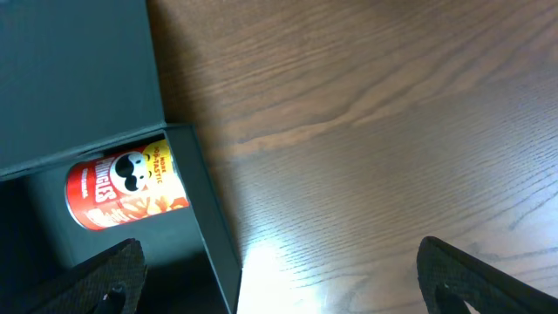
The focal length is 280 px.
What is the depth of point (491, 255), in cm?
34.0
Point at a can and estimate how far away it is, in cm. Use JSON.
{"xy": [125, 187], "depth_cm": 23.9}
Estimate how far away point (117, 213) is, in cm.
24.7
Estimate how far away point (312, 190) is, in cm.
32.0
